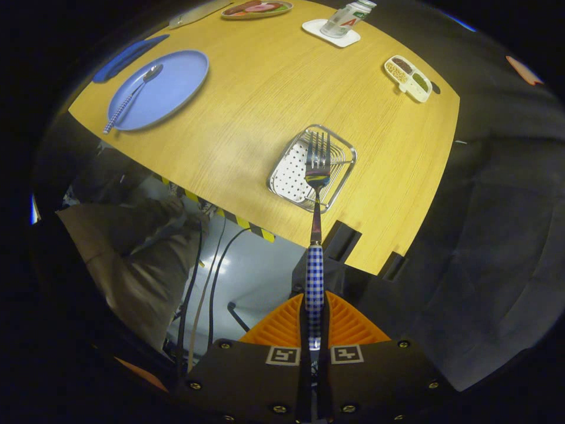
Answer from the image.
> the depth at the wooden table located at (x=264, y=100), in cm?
27.1 cm
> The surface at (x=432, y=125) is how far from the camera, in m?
0.331 m
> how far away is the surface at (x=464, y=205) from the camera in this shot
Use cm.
45.9 cm
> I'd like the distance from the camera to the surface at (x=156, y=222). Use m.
0.676 m
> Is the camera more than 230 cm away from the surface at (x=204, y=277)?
nope
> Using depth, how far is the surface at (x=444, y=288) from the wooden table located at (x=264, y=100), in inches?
32.1 in
